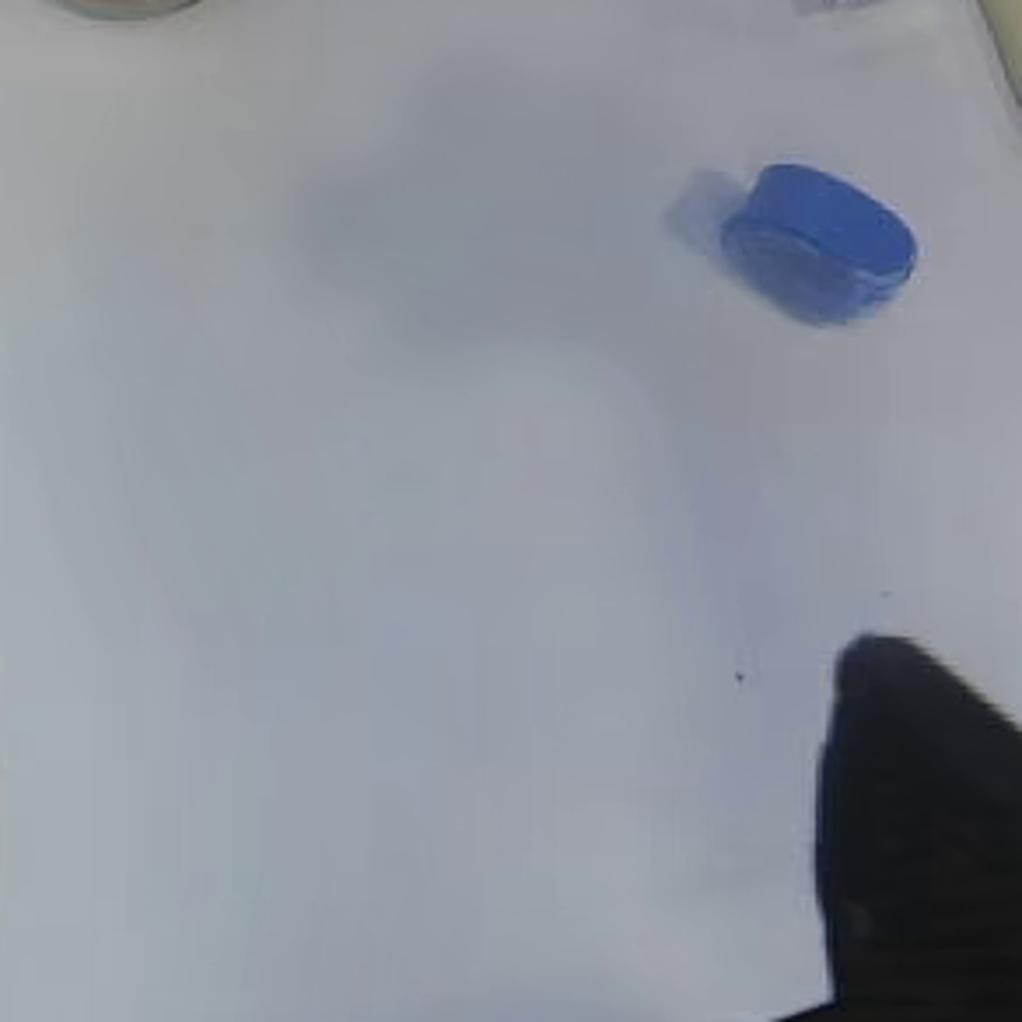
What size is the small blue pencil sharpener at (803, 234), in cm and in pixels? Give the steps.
Actual span ≈ 3.8 cm
Opposite edges: (751, 195), (891, 300)
Apparent span = √((891 − 751)² + (300 − 195)²) = 175 px
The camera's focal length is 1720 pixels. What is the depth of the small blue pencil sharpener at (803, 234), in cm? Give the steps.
Depth = focal length × actual span ÷ apparent span = 1720 × 3.8 ÷ 175 = 37.3 cm
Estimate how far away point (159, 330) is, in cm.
38.3
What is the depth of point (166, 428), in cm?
37.8
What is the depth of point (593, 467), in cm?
39.1
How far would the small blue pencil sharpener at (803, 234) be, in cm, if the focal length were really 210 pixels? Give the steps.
Depth = focal length × actual span ÷ apparent span = 210 × 3.8 ÷ 175 = 4.6 cm
